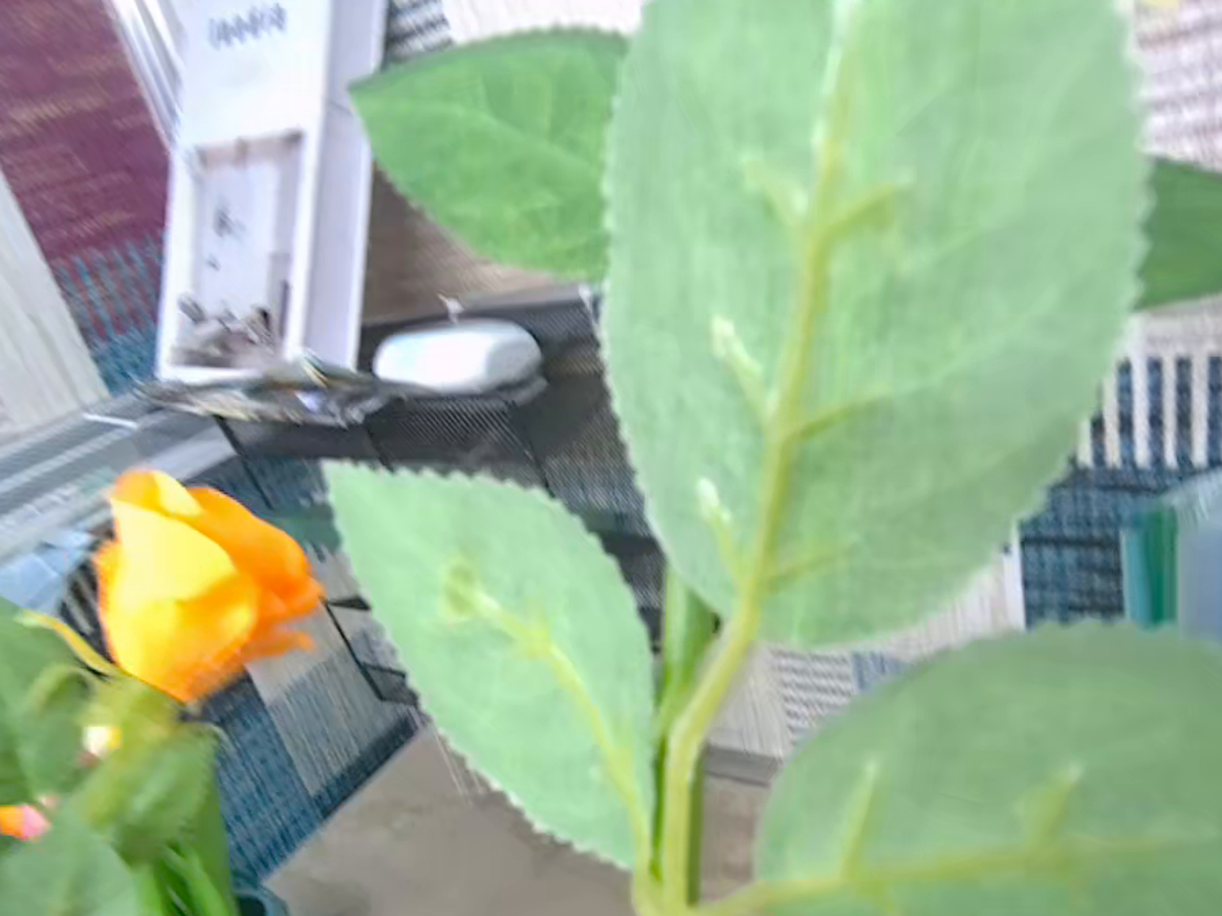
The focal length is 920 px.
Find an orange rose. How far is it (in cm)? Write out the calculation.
Position in the image: (208, 583)
Endpoints: (176, 696), (230, 498)
Size in the image = √((230 − 176)² + (696 − 498)²) = 205 px
Actual size ≈ 5.8 cm
Depth = focal length × actual size / size in the image = 920 × 5.8 / 205 = 26.0 cm
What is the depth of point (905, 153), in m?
0.062
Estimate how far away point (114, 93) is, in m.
0.746
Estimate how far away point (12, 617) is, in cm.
26.7
